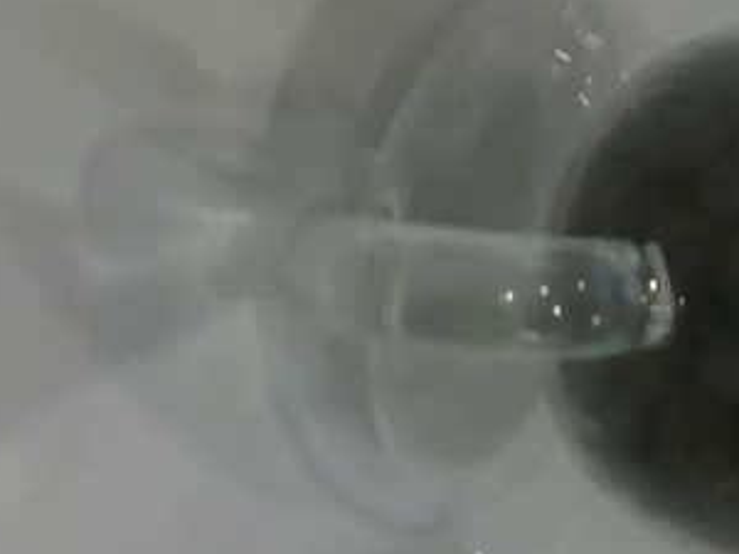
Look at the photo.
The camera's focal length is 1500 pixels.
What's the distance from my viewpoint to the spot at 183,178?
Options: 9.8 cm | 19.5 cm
19.5 cm
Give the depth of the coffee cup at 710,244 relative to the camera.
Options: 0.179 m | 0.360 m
0.179 m
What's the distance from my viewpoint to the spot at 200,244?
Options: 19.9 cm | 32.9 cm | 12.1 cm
19.9 cm
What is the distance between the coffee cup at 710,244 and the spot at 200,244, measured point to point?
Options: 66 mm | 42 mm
66 mm
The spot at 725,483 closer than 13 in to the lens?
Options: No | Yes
Yes
